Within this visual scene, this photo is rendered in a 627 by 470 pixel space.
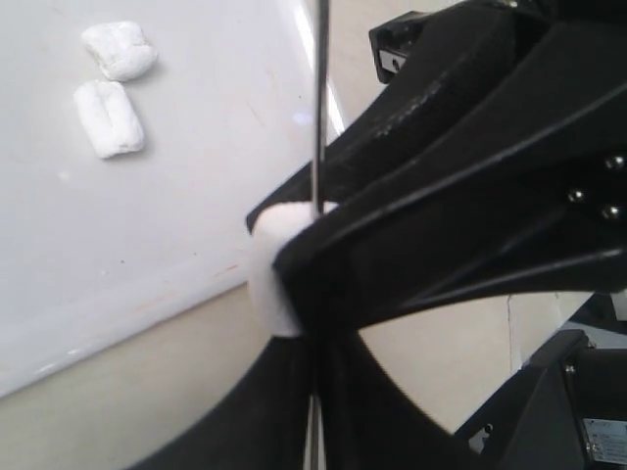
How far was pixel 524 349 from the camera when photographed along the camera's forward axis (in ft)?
1.282

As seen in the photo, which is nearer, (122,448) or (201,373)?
(122,448)

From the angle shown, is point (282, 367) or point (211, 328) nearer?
point (282, 367)

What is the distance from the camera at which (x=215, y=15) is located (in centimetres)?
23.2

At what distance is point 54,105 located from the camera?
16.8 cm

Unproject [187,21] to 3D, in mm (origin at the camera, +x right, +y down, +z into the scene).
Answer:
(-56, -86, 219)

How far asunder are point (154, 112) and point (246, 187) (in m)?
0.051

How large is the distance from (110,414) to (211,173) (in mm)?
100

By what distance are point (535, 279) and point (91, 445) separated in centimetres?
14.5

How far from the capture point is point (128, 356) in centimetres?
16.9

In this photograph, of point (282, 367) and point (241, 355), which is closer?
point (282, 367)

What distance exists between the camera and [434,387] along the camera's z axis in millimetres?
296

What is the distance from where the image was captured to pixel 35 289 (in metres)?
0.152

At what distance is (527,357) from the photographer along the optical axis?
389mm

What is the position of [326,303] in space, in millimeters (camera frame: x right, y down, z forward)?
(3, 15, 83)

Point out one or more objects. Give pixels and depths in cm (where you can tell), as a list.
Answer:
- skewer (319,117)
- tray (148,245): 18.2 cm

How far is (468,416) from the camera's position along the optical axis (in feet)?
1.031

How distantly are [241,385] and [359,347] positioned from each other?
0.026m
